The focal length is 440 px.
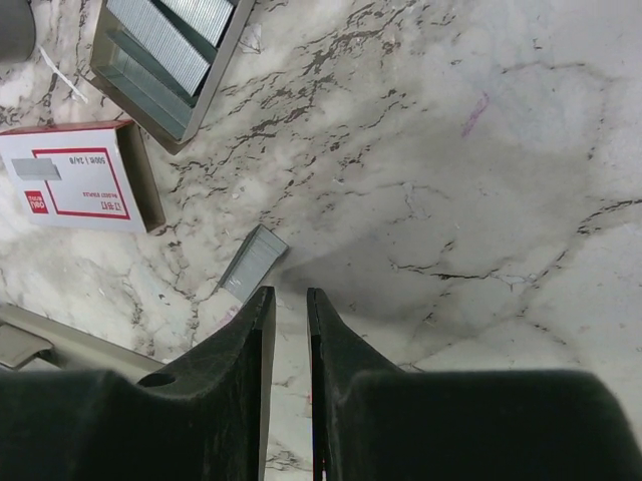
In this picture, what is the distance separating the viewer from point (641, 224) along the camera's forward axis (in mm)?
103

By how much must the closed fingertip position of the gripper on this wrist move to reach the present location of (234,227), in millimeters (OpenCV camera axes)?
(-21, -24, 4)

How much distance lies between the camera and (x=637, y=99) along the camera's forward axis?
93 mm

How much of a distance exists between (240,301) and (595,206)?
0.120 metres

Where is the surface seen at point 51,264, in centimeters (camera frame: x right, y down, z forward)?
(-13.4, 1.2, 21.1)

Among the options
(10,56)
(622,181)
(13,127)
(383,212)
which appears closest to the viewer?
(622,181)

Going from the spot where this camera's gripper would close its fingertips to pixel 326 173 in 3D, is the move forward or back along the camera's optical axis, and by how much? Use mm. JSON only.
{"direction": "back", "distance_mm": 20}

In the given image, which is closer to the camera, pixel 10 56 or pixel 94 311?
pixel 10 56

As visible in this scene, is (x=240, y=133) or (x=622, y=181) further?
(x=240, y=133)

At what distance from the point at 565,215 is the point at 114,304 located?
0.189 metres

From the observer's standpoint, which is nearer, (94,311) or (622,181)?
(622,181)

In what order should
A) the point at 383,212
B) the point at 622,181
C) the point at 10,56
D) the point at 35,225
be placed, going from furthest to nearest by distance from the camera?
the point at 35,225 → the point at 10,56 → the point at 383,212 → the point at 622,181

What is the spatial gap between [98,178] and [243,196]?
55 mm

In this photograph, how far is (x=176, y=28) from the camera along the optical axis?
0.387 feet

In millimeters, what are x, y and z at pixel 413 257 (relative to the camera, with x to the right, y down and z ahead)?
(27, 5, 130)

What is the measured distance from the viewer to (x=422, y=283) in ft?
0.435

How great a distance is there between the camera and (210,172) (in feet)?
0.481

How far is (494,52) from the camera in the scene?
3.90 inches

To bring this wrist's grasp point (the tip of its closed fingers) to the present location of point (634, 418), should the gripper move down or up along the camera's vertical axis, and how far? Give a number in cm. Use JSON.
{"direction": "down", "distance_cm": 3.1}

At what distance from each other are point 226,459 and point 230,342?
0.030 meters

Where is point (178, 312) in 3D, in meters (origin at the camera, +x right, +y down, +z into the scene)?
(-0.062, 0.031, 0.187)

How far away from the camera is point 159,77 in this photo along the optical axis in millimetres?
128

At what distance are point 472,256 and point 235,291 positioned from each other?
8.9 cm

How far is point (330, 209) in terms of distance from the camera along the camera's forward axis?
134 mm

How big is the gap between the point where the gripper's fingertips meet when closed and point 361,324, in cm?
2.5

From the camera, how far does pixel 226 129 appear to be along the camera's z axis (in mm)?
136
